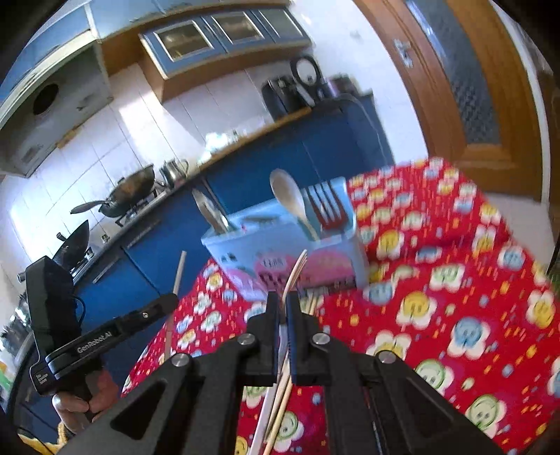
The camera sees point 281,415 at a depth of 14cm.
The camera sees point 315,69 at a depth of 119cm.
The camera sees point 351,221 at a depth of 22cm.
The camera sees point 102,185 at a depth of 86cm.
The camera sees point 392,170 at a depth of 42cm.
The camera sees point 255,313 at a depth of 28cm.
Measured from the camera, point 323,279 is 24cm away.
